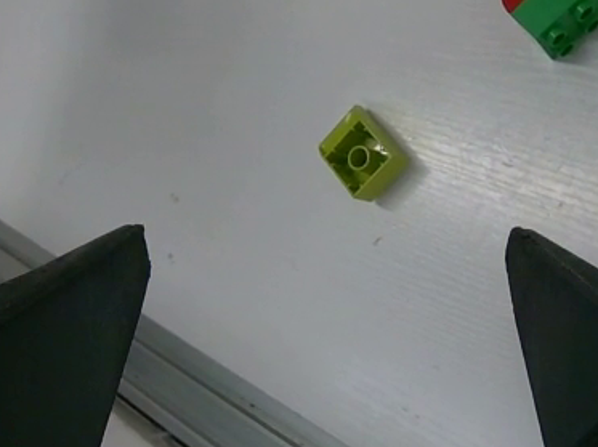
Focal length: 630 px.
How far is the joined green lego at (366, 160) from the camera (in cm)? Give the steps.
Actual size: about 4.3 cm
Edge pixels: (335, 128), (390, 184)
Apparent size = sqrt((390 - 335)^2 + (184 - 128)^2) = 78 px
Depth = focal length * actual size / apparent size = 630 * 4.3 / 78 = 34.7 cm
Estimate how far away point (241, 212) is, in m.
0.401
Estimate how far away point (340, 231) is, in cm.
35.9
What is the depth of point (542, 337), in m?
0.122
